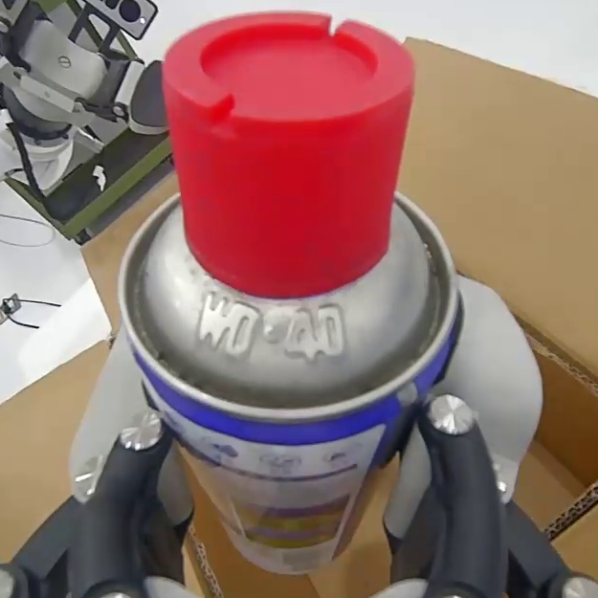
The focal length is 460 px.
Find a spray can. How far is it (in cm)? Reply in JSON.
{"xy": [291, 300], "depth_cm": 7.5}
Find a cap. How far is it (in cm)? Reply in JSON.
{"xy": [286, 114], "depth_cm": 5.4}
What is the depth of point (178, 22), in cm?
275.5
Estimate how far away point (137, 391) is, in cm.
9.6
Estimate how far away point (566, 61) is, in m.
1.484
